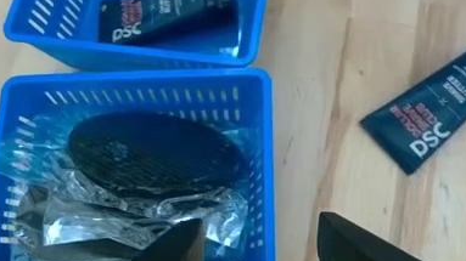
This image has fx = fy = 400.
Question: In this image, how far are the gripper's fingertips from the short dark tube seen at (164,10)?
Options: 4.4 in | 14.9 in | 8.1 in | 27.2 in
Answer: 8.1 in

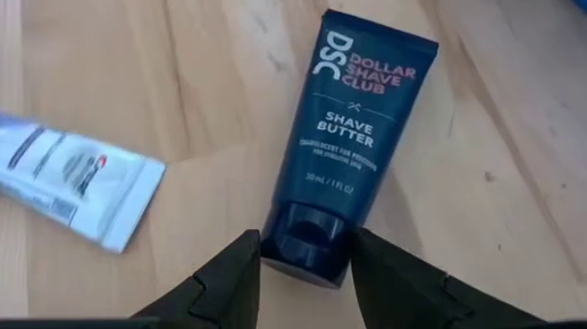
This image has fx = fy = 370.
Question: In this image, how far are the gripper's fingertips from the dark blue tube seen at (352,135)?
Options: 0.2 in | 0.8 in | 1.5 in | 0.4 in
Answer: 1.5 in

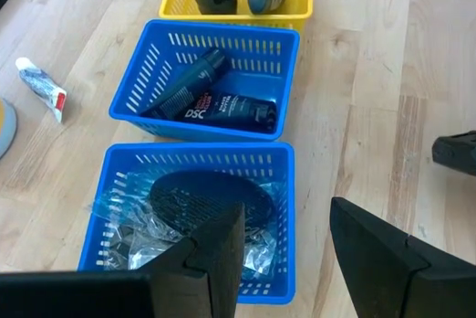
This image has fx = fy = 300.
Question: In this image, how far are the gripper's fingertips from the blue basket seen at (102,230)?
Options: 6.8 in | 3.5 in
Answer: 6.8 in

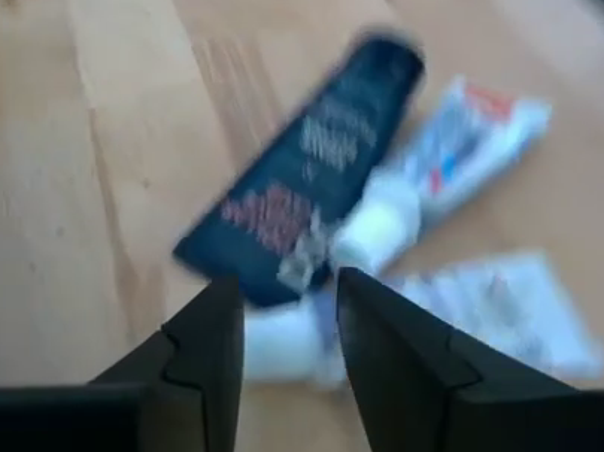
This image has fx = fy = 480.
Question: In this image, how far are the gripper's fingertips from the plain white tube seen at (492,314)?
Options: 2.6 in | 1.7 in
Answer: 2.6 in

